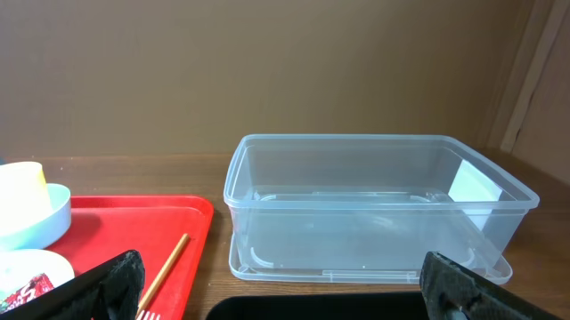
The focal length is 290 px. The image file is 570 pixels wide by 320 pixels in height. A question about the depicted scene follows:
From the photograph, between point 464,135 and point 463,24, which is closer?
point 463,24

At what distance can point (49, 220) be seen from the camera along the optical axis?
352mm

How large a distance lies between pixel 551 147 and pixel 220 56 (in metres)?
0.659

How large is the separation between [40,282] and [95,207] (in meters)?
0.153

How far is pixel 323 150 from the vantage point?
0.441m

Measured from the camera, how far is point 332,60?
0.552m

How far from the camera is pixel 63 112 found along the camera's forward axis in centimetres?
57.3

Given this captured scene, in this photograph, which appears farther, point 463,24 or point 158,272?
point 463,24

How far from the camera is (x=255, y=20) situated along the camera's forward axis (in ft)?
1.698

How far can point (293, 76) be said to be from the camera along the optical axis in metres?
0.562

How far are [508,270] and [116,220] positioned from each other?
1.652 feet

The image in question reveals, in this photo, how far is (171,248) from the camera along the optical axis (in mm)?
363

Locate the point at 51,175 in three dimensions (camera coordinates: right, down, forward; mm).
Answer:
(-436, 31, 540)

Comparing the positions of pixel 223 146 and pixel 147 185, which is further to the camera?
pixel 223 146

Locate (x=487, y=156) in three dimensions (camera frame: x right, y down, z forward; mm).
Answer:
(445, -5, 620)

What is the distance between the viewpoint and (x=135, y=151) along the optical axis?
2.017ft

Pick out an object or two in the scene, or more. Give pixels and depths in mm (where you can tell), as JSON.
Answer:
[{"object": "tub", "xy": [374, 204], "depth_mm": 272}, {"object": "black tray", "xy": [311, 308]}]

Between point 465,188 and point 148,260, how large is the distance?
0.420m
